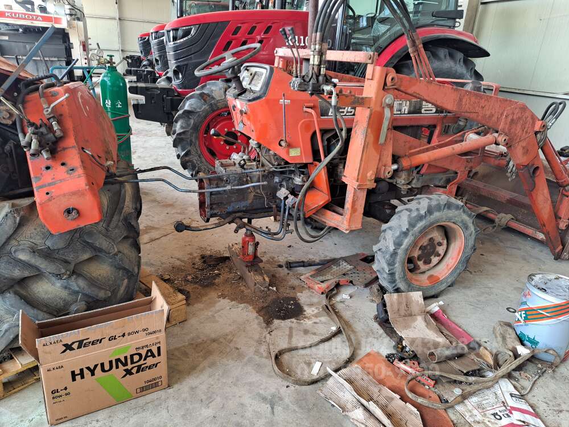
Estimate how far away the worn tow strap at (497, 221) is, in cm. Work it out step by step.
Edges: (475, 216), (513, 216)
Actual size ≈ 35.5 cm
Size in pixels = 513 - 475 = 38 px
Focal length ≈ 410 px
Distance from the camera = focal length × actual size / size in pixels = 410 × 35.5 / 38 = 383.0 cm
